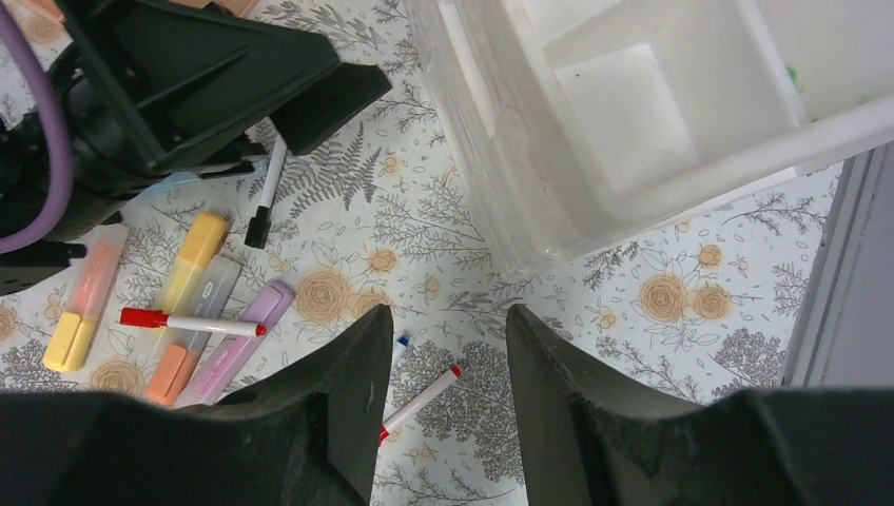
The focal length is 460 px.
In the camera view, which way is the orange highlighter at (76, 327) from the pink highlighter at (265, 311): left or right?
left

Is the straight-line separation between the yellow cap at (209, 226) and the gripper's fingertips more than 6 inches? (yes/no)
yes

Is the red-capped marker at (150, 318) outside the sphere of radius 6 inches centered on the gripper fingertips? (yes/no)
yes

